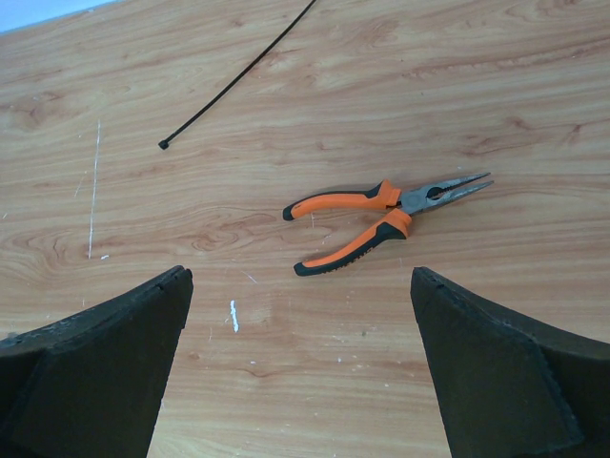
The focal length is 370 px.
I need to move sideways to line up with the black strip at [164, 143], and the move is 13.7 cm left.
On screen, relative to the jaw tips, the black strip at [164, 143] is higher.
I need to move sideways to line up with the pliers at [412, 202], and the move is 8.9 cm right.
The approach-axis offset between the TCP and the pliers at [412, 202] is 11.2 cm.
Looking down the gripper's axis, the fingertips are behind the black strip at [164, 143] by 23.2 cm.
